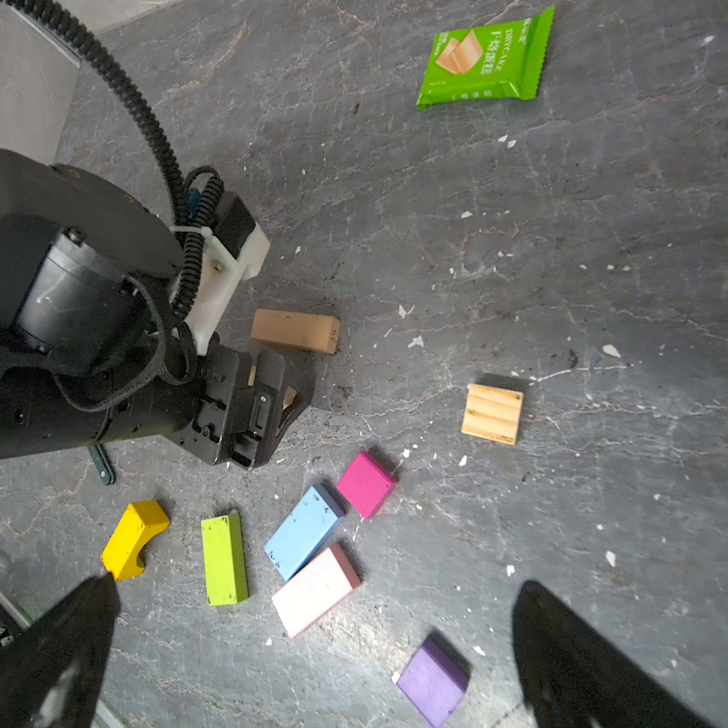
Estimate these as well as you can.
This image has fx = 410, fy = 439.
the small tan cube at column 493, row 405 z-depth:
24.2 cm
the green snack packet depth value:
28.1 cm
straight-line distance the small tan cube at column 493, row 405 to the pink bar at column 327, row 580:
15.2 cm
